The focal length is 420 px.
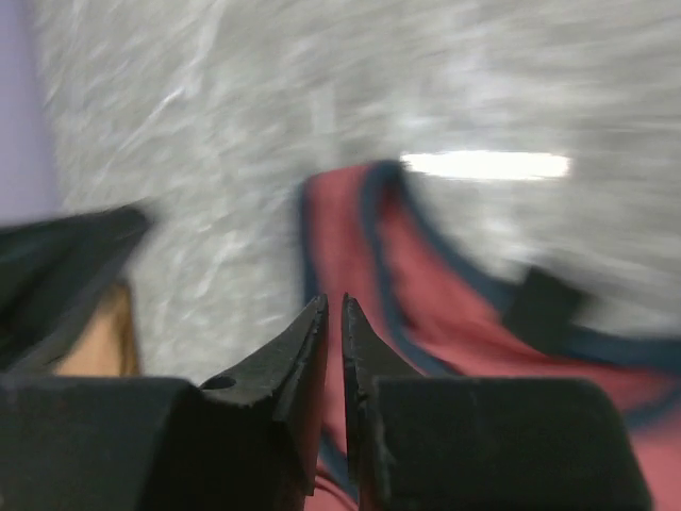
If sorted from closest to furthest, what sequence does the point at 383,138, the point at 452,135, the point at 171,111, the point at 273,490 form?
the point at 273,490 < the point at 452,135 < the point at 383,138 < the point at 171,111

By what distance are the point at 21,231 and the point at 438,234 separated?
0.205 metres

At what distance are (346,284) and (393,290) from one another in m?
0.034

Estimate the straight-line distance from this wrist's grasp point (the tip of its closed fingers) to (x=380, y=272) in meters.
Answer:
0.111

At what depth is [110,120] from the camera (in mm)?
442

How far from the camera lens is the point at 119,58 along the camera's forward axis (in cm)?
41.2

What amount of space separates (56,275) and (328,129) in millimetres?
174

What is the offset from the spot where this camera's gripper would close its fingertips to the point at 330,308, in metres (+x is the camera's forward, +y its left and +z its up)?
(0.131, 0.007, -0.018)

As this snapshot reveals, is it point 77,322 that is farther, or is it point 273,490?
point 77,322

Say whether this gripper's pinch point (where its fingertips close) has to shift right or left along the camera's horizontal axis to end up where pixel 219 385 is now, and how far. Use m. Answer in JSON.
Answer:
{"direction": "left", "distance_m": 0.017}

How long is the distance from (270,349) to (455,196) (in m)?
0.165

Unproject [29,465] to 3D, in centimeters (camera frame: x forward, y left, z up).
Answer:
(3.0, 2.3, -1.5)

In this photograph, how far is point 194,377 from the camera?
0.425 meters

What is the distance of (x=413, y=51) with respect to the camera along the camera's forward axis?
0.760ft

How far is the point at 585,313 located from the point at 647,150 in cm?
7.8

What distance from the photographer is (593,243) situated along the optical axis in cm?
19.5

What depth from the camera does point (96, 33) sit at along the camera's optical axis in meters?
0.431

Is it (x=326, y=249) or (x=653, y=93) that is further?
(x=326, y=249)

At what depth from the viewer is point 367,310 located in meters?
0.264

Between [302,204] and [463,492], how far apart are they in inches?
10.51

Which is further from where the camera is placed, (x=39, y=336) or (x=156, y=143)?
(x=156, y=143)

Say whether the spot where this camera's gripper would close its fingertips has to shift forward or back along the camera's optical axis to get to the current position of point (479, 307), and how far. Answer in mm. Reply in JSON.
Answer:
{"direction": "forward", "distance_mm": 77}

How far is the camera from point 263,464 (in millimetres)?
58

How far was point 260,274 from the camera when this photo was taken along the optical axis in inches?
13.32

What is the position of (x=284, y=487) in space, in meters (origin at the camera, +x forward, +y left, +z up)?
(0.070, 0.011, -0.040)

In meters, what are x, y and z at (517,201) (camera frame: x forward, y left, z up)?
(0.212, -0.086, 0.026)

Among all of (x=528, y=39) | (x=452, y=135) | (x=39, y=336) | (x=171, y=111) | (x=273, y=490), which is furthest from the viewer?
(x=171, y=111)
